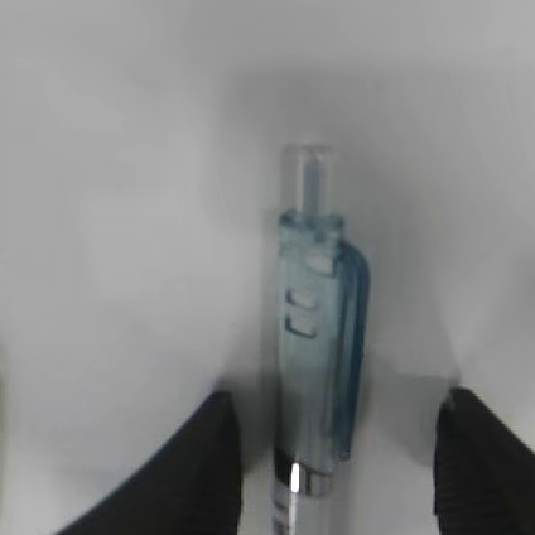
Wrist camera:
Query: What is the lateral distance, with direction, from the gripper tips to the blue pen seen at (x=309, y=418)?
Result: Left: 4 mm
